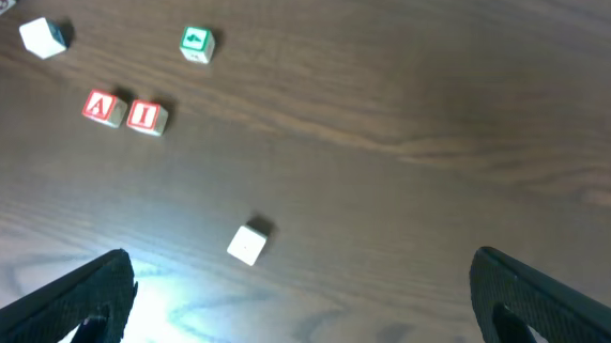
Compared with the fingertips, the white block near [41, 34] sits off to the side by 29.5 cm left.
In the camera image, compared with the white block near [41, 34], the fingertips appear lower.
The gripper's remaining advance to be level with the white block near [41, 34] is 33.9 cm.
